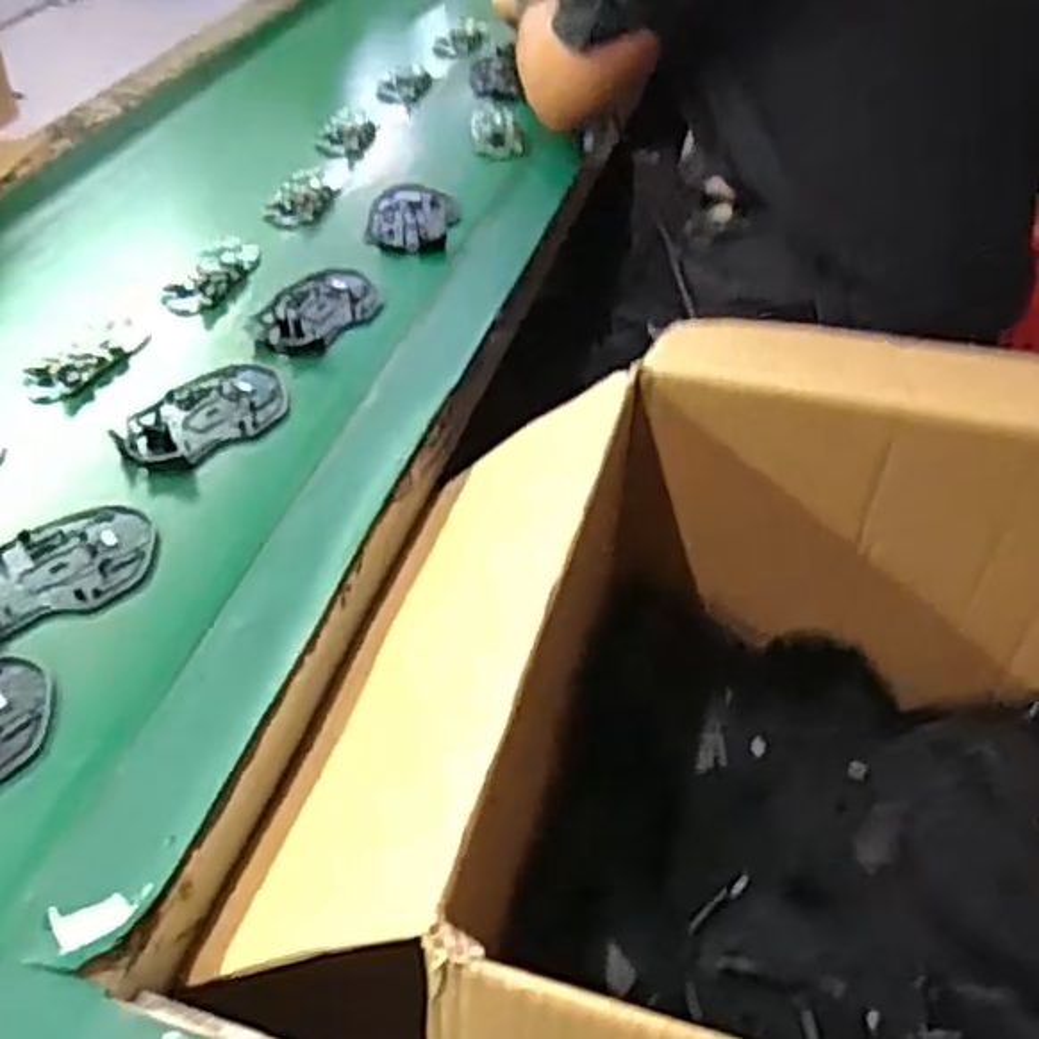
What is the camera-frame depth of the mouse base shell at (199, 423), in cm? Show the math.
Edges: (121, 456), (283, 380)
Actual size across the line of sight ≈ 11.4 cm
Size in the image = √((283 - 121)² + (456 - 380)²) = 179 px
Focal length ≈ 1030 px
Depth = focal length · actual size / size in the image = 1030 · 11.4 / 179 = 65.6 cm
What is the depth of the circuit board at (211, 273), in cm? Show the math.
Edges: (174, 314), (253, 242)
Actual size across the line of sight ≈ 8.1 cm
Size in the image = √((253 - 174)² + (314 - 242)²) = 107 px
Depth = focal length · actual size / size in the image = 1030 · 8.1 / 107 = 78.0 cm
